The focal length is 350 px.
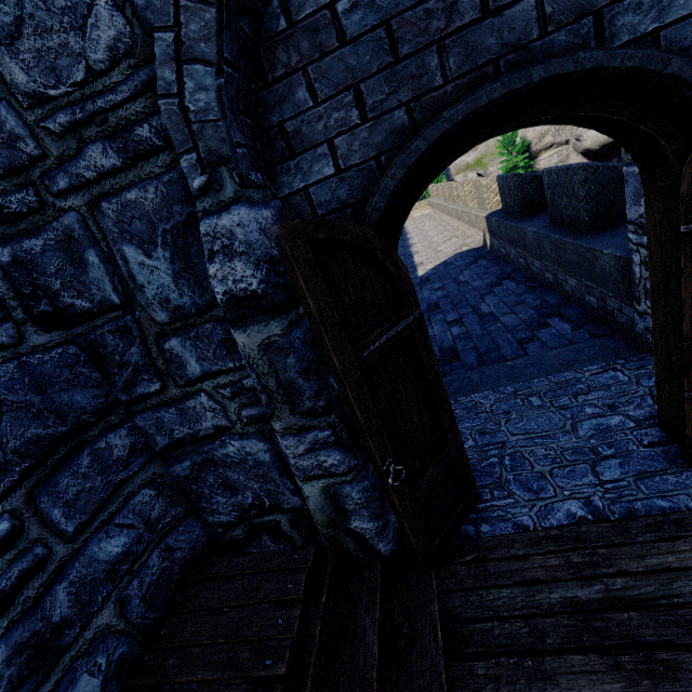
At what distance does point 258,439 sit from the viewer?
2555 mm

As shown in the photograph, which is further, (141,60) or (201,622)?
(201,622)

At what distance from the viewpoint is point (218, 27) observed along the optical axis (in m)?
1.52

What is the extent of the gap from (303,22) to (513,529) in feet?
11.8

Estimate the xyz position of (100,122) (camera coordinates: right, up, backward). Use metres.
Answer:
(-1.29, 1.17, -1.81)

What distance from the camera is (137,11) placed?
5.24 feet

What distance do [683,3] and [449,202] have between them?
17.7 m

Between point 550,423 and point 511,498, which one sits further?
point 550,423

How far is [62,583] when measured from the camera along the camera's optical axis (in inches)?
75.4

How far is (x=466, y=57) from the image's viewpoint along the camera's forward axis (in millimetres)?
1820

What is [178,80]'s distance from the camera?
1602mm

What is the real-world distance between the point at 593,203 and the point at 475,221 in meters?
6.87

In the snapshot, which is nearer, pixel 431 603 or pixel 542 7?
pixel 542 7

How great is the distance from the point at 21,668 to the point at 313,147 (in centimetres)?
310

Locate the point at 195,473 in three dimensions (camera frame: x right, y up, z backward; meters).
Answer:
(-1.18, -0.99, -2.70)

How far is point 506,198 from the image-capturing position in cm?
841

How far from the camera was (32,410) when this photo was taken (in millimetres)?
2018

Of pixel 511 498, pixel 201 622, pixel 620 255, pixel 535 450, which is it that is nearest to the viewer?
pixel 201 622

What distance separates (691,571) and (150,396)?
3.59 meters

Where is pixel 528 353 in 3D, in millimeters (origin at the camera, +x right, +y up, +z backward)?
(2538, -98, -4820)

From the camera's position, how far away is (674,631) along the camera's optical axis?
6.06ft

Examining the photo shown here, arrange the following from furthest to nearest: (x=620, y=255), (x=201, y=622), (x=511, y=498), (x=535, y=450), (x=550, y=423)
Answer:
1. (x=620, y=255)
2. (x=550, y=423)
3. (x=535, y=450)
4. (x=511, y=498)
5. (x=201, y=622)

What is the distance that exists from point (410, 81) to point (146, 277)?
190 centimetres
